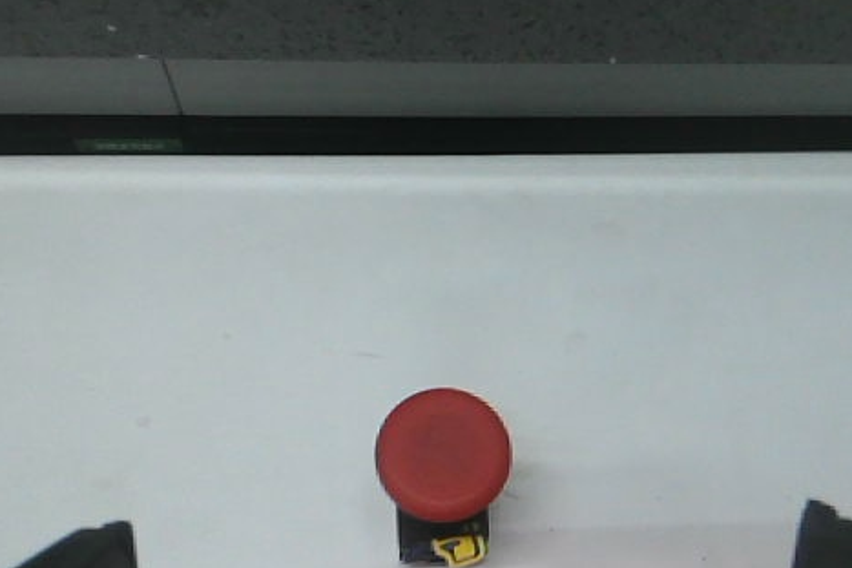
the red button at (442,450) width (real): 3.7 centimeters
